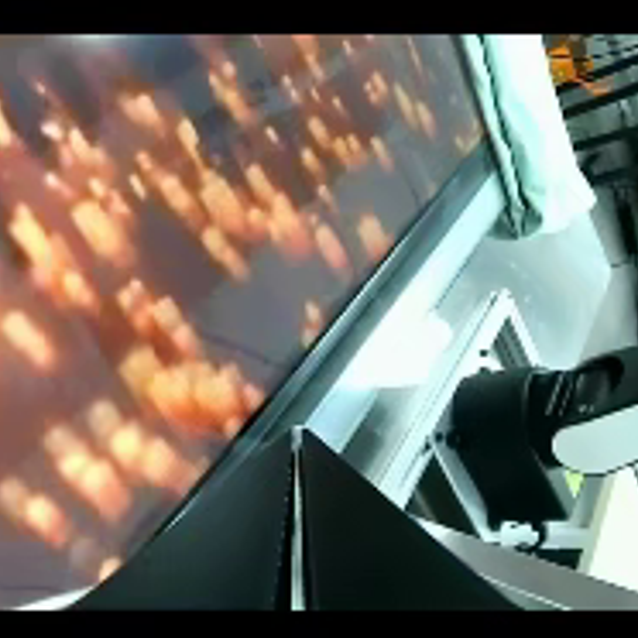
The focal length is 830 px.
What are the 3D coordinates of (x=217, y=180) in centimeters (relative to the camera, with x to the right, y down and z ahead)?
(-7.1, -9.8, 58.0)

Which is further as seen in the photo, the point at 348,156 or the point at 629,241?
the point at 629,241

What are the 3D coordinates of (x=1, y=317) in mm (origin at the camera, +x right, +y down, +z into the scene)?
(-166, -1, 427)

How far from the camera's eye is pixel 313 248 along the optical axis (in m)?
0.657

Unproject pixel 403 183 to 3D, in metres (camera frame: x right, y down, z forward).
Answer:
(0.079, -0.128, 0.782)

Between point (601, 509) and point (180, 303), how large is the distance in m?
0.589

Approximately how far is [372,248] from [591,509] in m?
0.422

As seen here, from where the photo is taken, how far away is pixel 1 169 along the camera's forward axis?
442 millimetres

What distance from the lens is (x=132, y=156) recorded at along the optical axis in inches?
20.43

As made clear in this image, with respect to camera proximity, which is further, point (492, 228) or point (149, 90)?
point (492, 228)

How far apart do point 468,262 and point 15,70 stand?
52.0 cm

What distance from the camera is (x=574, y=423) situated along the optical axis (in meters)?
0.660

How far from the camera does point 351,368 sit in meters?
0.665

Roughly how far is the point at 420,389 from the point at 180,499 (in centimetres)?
30.1

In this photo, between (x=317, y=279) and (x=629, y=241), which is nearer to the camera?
(x=317, y=279)

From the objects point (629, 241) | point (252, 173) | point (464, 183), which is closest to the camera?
point (252, 173)

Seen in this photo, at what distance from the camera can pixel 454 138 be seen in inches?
34.54

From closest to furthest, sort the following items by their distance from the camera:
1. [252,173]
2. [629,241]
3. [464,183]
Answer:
1. [252,173]
2. [464,183]
3. [629,241]

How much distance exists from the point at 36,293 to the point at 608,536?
0.697m

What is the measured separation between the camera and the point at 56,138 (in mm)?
475

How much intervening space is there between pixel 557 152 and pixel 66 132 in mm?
666

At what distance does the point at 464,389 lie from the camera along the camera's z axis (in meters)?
0.742

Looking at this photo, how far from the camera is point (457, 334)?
0.813 meters
